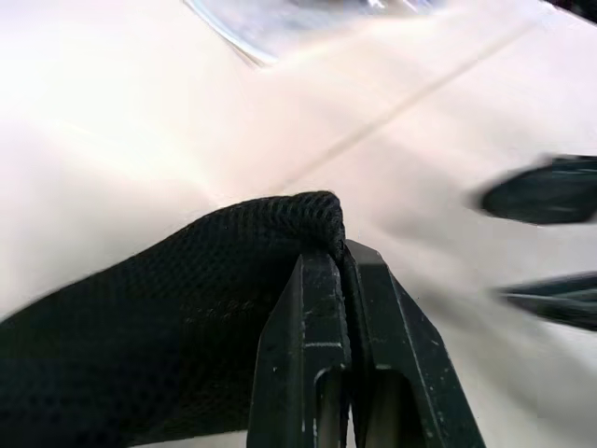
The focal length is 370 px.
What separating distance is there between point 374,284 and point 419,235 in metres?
0.159

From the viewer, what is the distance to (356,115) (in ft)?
0.942

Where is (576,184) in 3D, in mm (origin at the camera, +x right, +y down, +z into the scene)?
(106, -16, 140)

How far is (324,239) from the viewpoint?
3.40 inches

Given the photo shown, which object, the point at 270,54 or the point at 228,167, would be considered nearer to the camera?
the point at 228,167

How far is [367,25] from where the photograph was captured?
378 millimetres

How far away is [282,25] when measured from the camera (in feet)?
1.127

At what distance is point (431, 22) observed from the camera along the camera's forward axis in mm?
413

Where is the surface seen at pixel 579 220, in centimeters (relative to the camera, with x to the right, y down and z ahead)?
(11.1, -0.2, 14.5)

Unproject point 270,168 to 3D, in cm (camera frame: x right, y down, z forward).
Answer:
(-1.9, -3.7, 23.7)

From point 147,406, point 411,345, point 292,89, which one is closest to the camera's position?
point 411,345

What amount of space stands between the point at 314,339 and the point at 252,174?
18.1 cm

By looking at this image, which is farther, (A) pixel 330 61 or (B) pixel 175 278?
(A) pixel 330 61

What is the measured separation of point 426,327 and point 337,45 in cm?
33.7

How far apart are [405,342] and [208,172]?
0.186m

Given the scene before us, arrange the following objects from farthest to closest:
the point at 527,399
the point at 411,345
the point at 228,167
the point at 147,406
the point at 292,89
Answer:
the point at 292,89 → the point at 228,167 → the point at 527,399 → the point at 147,406 → the point at 411,345

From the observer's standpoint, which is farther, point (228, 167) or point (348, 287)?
point (228, 167)

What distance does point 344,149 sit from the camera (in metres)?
0.261

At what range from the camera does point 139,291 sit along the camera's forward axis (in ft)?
0.377

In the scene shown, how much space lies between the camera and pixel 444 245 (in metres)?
0.216

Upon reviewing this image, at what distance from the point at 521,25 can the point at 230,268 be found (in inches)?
20.97

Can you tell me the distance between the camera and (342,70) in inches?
12.63
